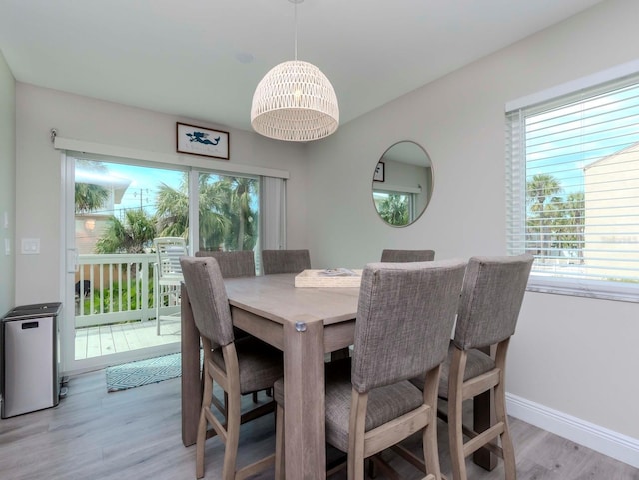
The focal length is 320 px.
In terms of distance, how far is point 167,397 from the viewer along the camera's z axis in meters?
2.38

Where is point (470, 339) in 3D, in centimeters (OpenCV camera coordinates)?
(58, 38, 125)

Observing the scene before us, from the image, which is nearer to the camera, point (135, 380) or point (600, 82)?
point (600, 82)

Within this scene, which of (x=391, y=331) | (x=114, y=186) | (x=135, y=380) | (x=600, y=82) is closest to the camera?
(x=391, y=331)

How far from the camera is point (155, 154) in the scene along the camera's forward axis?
310 cm

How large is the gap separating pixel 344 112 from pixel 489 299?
2.52 meters

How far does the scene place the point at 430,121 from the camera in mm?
2625

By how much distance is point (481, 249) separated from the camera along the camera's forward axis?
7.52 feet

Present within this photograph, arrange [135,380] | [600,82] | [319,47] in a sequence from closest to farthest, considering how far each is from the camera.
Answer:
[600,82], [319,47], [135,380]

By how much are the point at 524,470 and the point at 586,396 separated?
1.93ft

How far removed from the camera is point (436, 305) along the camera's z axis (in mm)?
1018

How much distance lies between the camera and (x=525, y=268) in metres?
1.34

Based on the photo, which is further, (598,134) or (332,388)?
(598,134)

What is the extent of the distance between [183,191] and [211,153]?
510 mm

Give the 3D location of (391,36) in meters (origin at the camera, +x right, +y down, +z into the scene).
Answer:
(0.45, -1.27, 2.02)

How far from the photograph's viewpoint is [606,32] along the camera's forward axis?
1739mm

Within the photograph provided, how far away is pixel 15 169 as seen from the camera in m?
2.54

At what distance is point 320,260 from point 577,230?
2480mm

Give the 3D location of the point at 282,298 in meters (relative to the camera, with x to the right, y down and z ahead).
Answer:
(-0.16, 0.25, 1.40)

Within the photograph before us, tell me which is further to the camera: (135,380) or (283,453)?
(135,380)

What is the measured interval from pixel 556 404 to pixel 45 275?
3.81 meters

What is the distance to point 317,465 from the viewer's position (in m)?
0.99

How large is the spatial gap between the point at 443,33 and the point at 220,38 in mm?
1389
